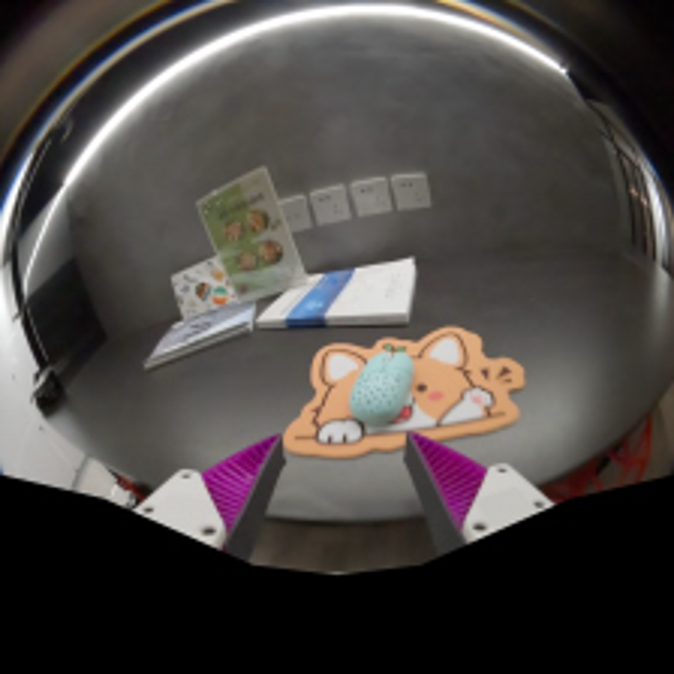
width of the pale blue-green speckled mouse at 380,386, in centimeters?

5.8 centimeters

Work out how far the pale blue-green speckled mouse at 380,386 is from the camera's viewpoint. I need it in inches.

10.4 inches

